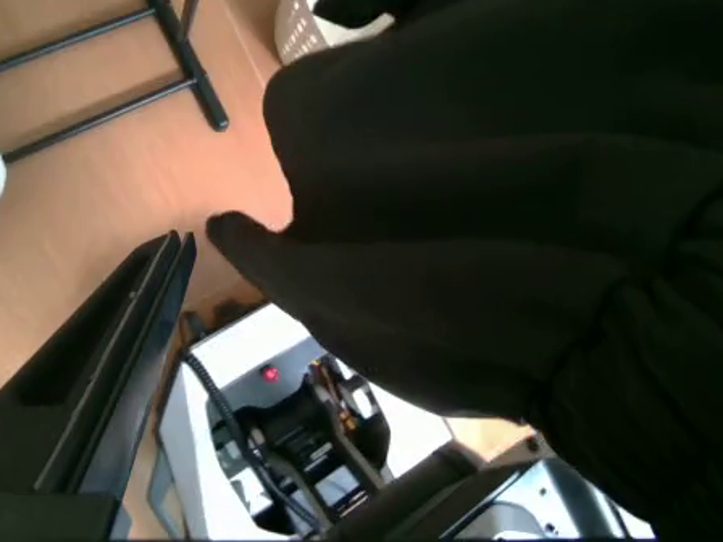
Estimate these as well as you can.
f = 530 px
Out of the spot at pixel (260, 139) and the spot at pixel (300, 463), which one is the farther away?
spot at pixel (260, 139)

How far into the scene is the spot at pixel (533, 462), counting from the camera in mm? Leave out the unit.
459

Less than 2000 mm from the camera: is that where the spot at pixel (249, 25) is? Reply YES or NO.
YES

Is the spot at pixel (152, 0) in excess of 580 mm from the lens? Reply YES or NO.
YES

